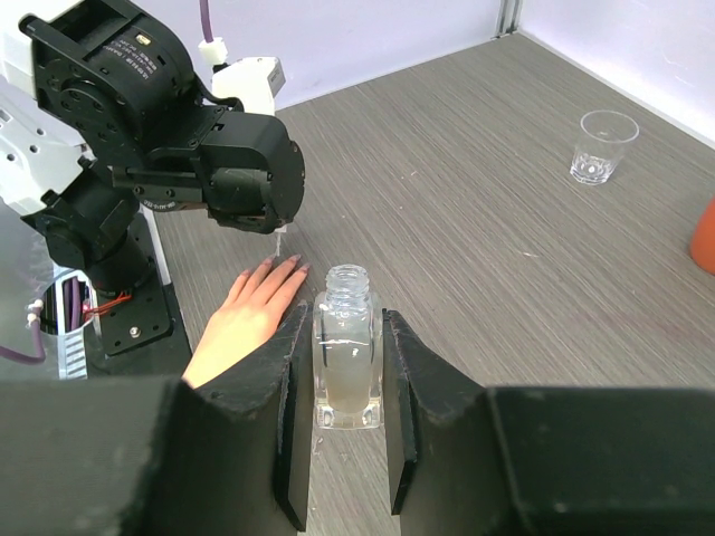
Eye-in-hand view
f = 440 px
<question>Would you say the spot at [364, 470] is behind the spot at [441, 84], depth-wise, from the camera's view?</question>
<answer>no</answer>
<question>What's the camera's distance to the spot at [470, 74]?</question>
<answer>72.8 cm</answer>
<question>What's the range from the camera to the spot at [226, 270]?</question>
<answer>50.8 cm</answer>
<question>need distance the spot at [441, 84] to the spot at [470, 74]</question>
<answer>5.8 cm</answer>
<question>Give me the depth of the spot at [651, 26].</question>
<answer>62.4 cm</answer>
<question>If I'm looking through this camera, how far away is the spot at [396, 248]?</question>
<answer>51.0 cm</answer>
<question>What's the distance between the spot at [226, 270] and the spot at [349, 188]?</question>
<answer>19.1 cm</answer>
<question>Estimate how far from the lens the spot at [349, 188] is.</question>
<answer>57.8 cm</answer>
